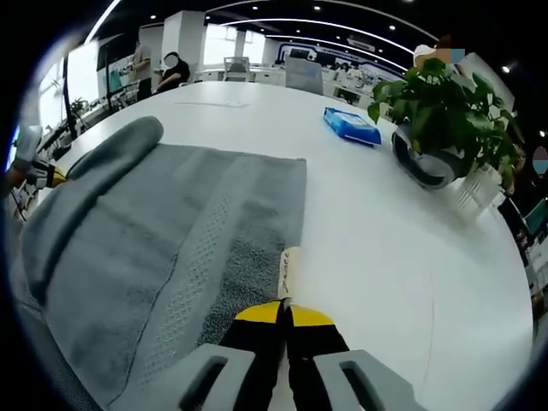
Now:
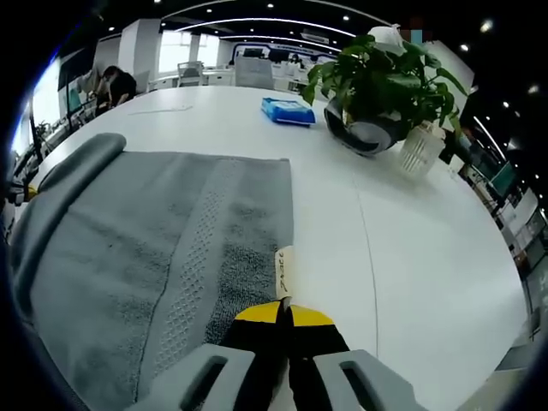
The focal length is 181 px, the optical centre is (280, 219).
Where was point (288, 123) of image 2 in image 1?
[354, 141]
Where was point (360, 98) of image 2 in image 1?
[432, 129]
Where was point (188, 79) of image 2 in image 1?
[235, 74]
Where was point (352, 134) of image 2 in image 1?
[415, 163]
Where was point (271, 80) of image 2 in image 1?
[320, 84]
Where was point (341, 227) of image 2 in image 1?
[414, 277]
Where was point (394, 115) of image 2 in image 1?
[461, 153]
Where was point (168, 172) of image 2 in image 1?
[235, 188]
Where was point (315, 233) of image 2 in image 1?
[395, 284]
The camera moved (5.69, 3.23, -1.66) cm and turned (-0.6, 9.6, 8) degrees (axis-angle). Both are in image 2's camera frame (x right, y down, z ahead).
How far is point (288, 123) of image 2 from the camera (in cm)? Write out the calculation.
Same point in image 1: (354, 141)
Lens distortion: too large to triangulate
Depth by eye ≈ 39.7 cm
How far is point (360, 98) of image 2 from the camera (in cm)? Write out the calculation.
Same point in image 1: (432, 129)
Lens distortion: too large to triangulate
Depth by eye ≈ 25.3 cm
